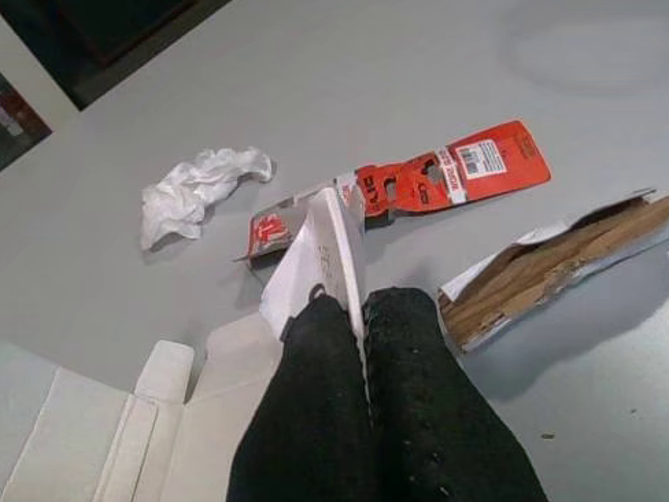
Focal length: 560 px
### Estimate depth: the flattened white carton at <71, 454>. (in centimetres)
16.6 centimetres

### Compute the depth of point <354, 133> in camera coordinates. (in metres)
0.353 metres

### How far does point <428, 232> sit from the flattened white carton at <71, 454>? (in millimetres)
174 millimetres

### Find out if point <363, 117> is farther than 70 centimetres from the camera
no

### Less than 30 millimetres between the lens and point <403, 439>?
no

